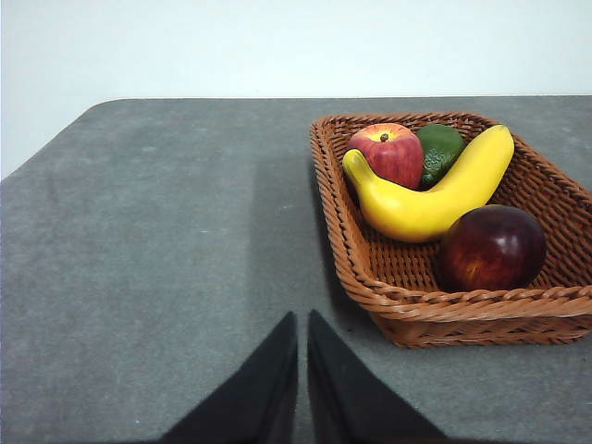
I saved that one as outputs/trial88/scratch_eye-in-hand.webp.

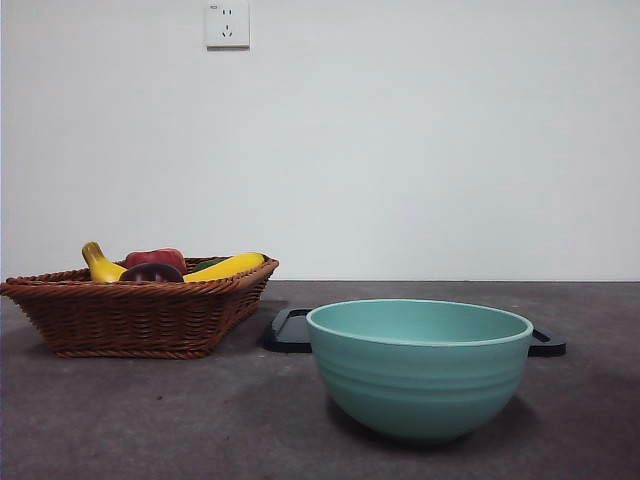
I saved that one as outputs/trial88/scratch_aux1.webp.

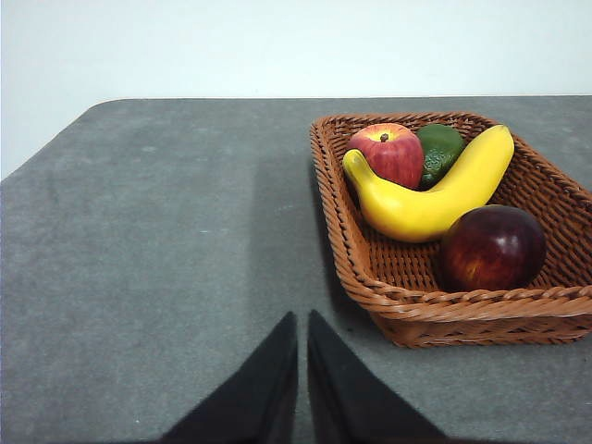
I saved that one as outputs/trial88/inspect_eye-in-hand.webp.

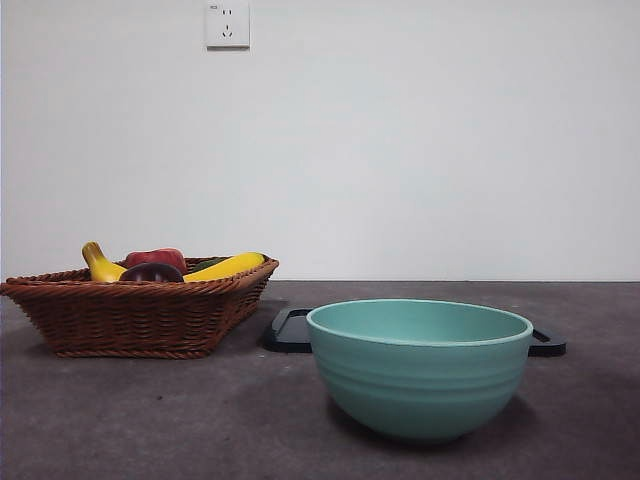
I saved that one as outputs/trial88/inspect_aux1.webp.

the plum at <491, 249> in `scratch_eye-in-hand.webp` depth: 10.0 inches
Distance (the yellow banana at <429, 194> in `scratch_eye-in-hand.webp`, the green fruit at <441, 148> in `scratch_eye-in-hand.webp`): 3.3 inches
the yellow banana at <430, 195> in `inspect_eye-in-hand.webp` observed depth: 12.7 inches
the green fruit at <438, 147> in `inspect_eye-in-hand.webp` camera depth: 15.2 inches
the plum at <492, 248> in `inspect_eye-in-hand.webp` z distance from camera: 10.0 inches
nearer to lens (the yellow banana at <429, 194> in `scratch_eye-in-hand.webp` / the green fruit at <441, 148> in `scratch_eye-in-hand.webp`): The yellow banana
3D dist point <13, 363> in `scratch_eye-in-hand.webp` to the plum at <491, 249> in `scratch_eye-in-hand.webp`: 11.5 inches
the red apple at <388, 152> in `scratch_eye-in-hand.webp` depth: 13.5 inches
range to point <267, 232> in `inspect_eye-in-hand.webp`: 14.5 inches
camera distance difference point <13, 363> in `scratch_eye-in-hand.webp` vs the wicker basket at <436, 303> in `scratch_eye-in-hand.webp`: 1.5 inches
